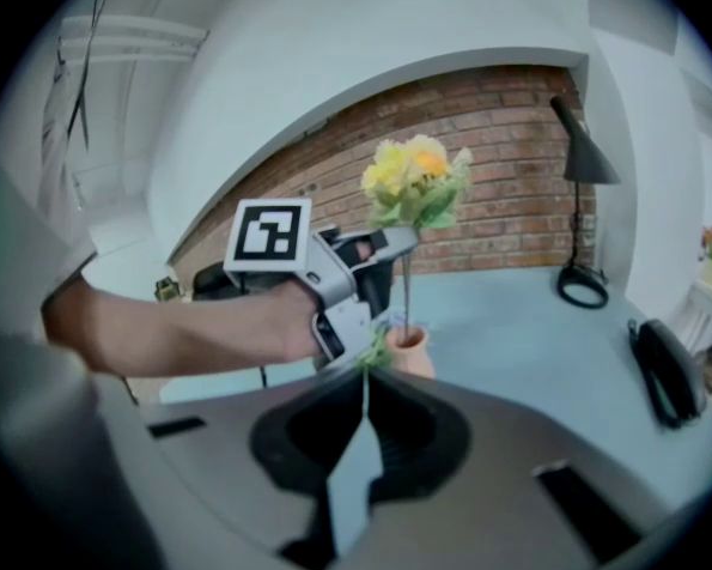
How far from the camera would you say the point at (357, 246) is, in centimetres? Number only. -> 16.4
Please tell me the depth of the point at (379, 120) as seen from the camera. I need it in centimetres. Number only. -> 48.6
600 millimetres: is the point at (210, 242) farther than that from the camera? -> Yes.
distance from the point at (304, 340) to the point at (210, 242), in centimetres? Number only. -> 188.8
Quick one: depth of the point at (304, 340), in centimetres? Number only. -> 15.1
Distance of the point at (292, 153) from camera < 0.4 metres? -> No.
